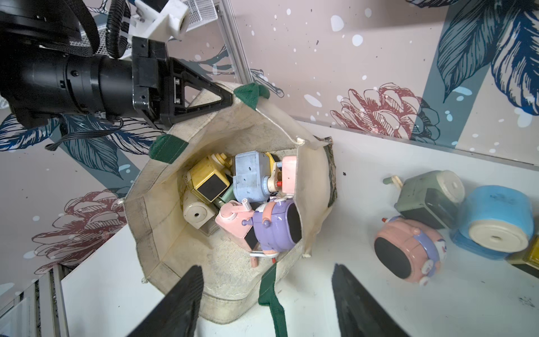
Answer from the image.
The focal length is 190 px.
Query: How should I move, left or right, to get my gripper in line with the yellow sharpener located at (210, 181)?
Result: Left.
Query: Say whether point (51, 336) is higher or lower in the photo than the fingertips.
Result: Lower.
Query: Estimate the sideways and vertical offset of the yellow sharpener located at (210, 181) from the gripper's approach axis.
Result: Left 10.7 cm and down 9.0 cm.
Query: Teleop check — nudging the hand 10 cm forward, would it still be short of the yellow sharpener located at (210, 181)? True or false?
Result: True.
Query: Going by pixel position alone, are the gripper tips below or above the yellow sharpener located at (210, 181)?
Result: Below.
